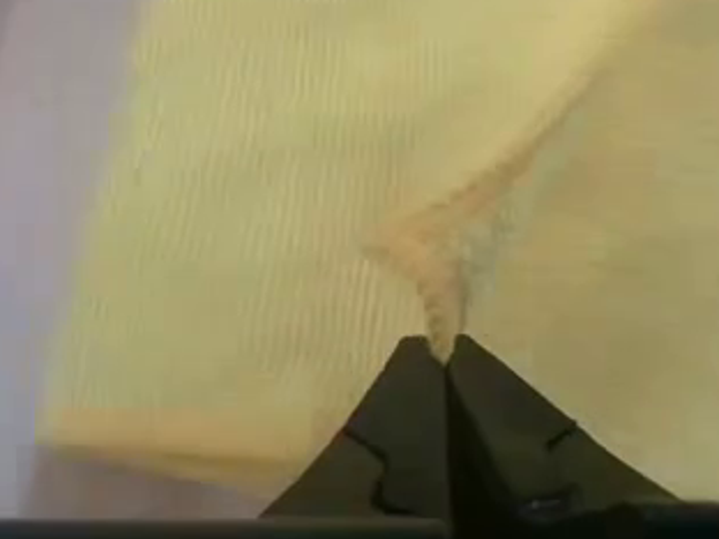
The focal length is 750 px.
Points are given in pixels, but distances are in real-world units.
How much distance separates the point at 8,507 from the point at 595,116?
14.1 centimetres

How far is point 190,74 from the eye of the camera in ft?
0.514

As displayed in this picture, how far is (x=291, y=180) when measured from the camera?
0.149 metres

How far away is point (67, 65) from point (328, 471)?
138mm

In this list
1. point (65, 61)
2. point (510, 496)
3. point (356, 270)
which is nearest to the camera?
point (510, 496)

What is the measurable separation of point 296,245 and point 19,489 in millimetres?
73

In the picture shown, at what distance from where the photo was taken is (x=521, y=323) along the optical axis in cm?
14.4

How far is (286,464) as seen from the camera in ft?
0.453

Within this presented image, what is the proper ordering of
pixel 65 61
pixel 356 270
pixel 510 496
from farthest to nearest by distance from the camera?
pixel 65 61 > pixel 356 270 > pixel 510 496

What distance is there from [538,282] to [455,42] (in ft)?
0.172

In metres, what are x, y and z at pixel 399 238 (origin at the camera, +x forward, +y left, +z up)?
(0.145, -0.008, 0.006)

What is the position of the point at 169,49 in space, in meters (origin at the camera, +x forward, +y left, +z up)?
(0.159, 0.041, 0.047)

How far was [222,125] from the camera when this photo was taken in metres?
0.153

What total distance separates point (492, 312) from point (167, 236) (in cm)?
6.6

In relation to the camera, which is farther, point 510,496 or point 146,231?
point 146,231

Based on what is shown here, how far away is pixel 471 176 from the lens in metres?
0.148

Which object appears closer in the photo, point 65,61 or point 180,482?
point 180,482

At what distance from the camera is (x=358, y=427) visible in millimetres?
76

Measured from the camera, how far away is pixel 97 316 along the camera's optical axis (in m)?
0.147

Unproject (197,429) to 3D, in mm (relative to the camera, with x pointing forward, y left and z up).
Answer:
(141, 30, -30)

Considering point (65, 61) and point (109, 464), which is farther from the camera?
point (65, 61)

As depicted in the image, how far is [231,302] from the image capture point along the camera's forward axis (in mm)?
145

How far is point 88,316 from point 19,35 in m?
0.074
